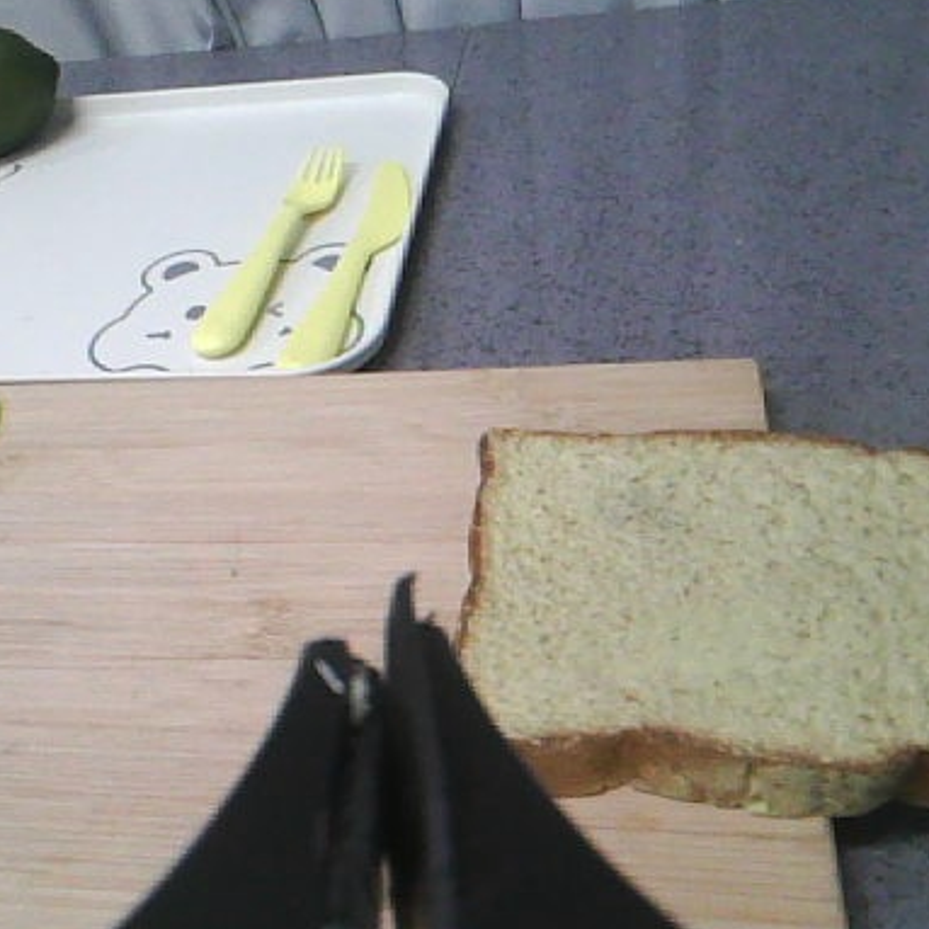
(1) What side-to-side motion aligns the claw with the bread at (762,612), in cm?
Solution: 9.6cm to the right.
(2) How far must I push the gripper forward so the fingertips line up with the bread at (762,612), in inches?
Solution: 6.0in.
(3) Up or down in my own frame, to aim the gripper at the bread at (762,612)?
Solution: Down.
